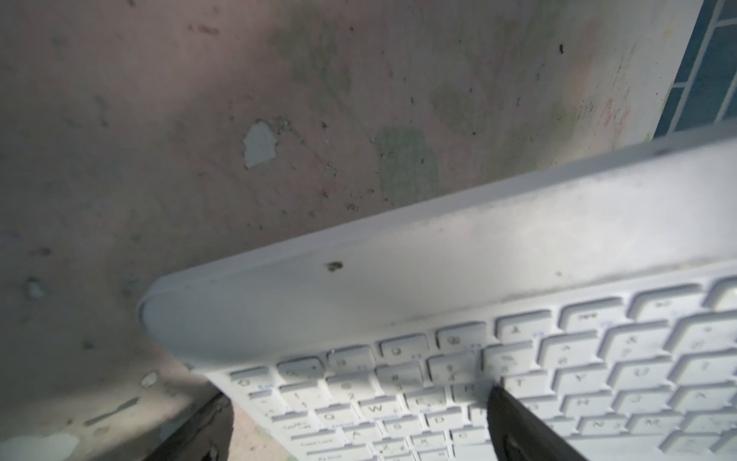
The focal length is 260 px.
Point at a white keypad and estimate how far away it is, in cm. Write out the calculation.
Pixel: (526, 327)
Edges: (496, 333), (552, 322)
Apparent size = √((552 − 496)² + (333 − 322)²) = 57 px
Actual size ≈ 1.5 cm
Depth = focal length × actual size / apparent size = 260 × 1.5 / 57 = 6.8 cm
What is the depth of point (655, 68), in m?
0.255
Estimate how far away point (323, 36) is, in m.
0.073
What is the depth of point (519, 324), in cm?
6.9
